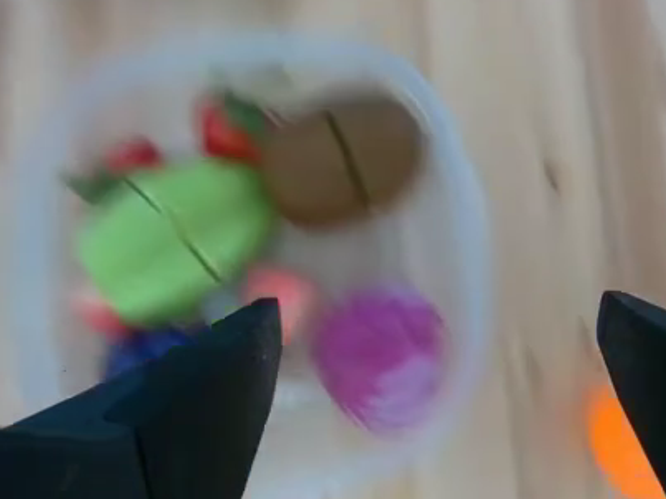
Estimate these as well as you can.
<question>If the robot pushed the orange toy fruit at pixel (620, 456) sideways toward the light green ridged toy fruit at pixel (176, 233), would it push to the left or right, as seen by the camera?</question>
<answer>left</answer>
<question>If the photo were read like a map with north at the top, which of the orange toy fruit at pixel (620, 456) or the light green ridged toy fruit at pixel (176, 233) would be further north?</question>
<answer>the light green ridged toy fruit</answer>
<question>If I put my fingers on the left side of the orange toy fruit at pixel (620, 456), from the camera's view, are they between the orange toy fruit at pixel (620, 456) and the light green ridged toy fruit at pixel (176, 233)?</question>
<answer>yes</answer>
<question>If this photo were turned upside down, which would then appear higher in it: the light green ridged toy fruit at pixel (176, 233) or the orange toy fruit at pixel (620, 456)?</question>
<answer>the orange toy fruit</answer>
